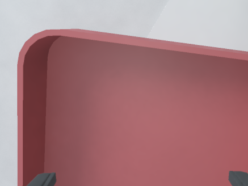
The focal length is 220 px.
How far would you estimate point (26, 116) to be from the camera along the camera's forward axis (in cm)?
18.7

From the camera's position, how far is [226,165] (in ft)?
0.761

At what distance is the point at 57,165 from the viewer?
0.801ft

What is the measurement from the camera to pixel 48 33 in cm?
16.0

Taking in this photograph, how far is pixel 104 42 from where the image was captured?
20.4cm

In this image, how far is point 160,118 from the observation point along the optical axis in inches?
8.74

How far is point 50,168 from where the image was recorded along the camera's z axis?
246 millimetres

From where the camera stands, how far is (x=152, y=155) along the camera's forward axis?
0.767ft
